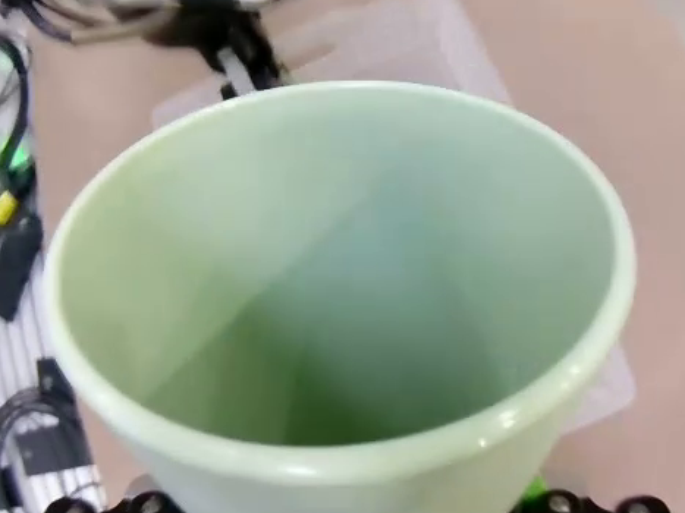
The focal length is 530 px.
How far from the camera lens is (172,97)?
43.1 cm

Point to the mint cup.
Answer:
(338,327)

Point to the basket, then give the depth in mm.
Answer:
(409, 25), 403 mm

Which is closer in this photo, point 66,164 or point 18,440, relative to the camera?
point 66,164

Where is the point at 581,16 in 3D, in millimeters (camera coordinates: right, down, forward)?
(196, -199, 378)

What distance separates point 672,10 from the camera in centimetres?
122.8

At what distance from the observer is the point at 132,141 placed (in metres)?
0.437

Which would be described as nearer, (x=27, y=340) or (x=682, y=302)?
(x=682, y=302)

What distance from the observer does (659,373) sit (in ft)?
1.085

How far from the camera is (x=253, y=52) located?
287 mm

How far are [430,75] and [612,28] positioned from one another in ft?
0.533

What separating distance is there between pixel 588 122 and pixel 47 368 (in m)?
0.631

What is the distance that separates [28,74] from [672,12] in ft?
5.213

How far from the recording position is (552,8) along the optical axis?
38.3 centimetres

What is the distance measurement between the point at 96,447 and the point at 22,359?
28.0 cm

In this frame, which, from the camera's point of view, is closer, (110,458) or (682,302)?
(682,302)

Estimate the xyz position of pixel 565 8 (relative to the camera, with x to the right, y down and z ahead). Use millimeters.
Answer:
(183, -208, 382)

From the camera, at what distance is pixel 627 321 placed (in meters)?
0.341

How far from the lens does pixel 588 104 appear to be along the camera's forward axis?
0.367 meters
